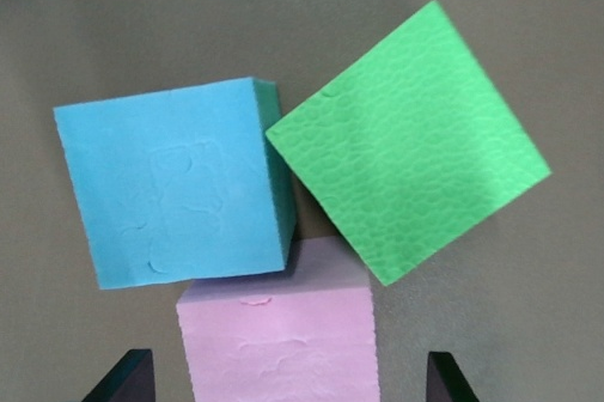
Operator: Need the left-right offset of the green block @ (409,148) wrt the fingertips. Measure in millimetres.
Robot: 36 millimetres to the right.
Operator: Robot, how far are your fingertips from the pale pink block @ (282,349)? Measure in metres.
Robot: 0.019 metres.
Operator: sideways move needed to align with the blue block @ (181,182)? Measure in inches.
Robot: 1.2 inches to the left.
